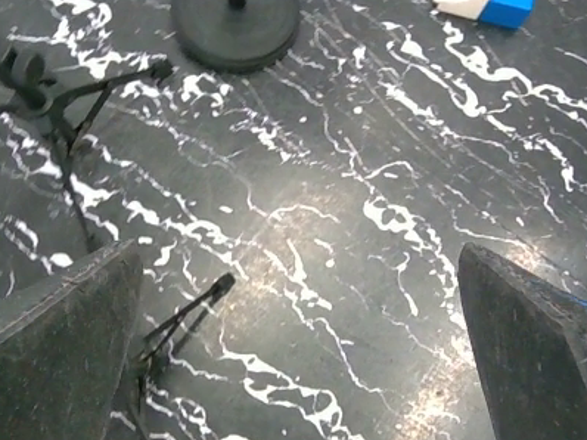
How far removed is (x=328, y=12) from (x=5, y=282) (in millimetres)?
359

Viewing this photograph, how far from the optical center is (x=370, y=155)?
491 millimetres

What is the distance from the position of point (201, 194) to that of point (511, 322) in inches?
15.25

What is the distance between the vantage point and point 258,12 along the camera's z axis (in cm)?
50.4

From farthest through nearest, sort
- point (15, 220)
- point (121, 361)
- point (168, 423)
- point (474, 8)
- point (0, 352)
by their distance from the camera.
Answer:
point (474, 8) > point (15, 220) > point (168, 423) > point (121, 361) > point (0, 352)

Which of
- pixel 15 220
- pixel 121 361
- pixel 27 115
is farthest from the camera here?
pixel 15 220

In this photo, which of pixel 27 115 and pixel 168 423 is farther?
pixel 168 423

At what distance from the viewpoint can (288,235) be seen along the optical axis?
1.555 ft

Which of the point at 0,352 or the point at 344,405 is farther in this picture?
the point at 344,405

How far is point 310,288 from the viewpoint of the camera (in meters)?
0.464

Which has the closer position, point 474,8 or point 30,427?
point 30,427

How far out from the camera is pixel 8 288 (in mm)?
459

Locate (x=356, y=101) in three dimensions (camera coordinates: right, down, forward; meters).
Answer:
(0.055, -0.105, 0.503)

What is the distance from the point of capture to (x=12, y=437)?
0.089m

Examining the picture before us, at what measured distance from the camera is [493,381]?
0.410 ft

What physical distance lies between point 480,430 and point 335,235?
0.184 metres

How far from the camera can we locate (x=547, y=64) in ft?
1.694

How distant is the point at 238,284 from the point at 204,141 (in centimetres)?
12.5

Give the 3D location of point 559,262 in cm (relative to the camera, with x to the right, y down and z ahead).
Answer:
(22.0, 3.5, 47.4)

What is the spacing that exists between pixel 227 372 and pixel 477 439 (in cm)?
19.5

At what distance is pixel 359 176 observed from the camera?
487mm

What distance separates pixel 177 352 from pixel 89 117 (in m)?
0.200

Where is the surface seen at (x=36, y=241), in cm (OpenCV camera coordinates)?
(-20.6, 1.7, 46.8)
